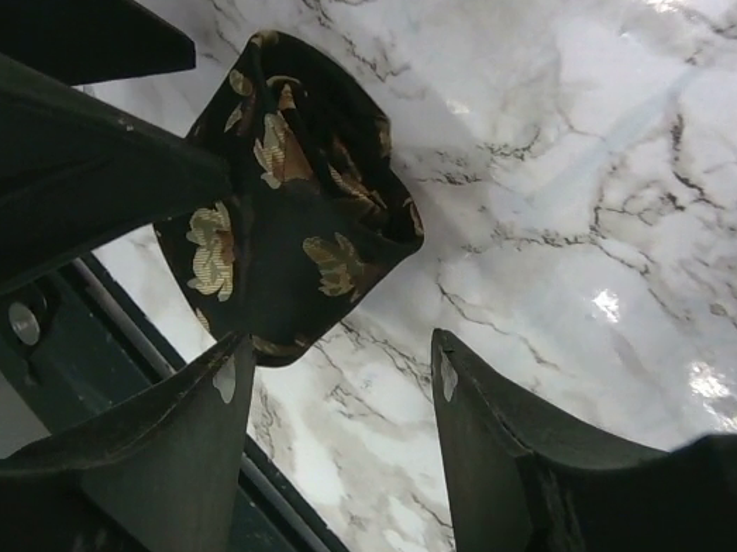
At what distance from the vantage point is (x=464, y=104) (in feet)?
0.628

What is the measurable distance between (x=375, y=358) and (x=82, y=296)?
200 mm

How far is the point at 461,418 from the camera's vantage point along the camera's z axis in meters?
0.107

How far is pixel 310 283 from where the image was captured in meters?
0.166

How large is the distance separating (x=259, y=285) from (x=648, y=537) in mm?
139

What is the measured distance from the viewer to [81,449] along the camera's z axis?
0.072 meters

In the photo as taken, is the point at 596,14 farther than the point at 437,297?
No

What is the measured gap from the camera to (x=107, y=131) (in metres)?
0.134

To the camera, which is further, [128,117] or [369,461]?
[369,461]

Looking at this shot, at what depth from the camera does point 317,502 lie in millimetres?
290

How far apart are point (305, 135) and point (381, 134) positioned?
0.166 feet

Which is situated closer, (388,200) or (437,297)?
(388,200)

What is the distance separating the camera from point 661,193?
6.76 inches

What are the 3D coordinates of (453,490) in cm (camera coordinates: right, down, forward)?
(1.8, 4.6, 12.0)

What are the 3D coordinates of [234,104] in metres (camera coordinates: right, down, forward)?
(-0.042, -0.053, 0.170)

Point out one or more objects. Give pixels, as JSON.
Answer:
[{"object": "tie", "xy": [289, 224]}]

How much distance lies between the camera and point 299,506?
301mm
